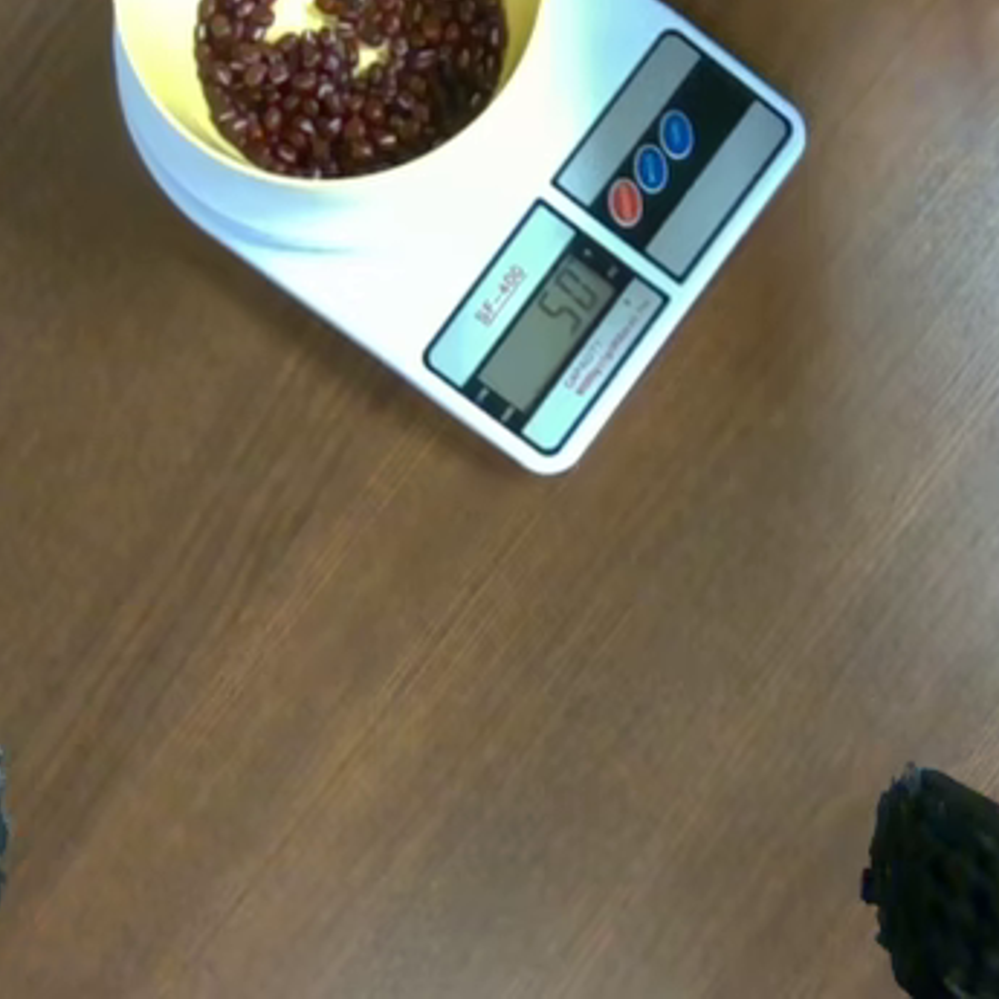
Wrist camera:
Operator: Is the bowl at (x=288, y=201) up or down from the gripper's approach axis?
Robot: up
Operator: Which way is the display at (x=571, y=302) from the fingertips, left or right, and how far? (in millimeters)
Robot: right 39 millimetres
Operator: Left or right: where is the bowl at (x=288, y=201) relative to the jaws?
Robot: left
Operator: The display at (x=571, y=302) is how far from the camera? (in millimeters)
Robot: 312 millimetres
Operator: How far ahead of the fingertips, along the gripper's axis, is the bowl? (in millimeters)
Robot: 208 millimetres
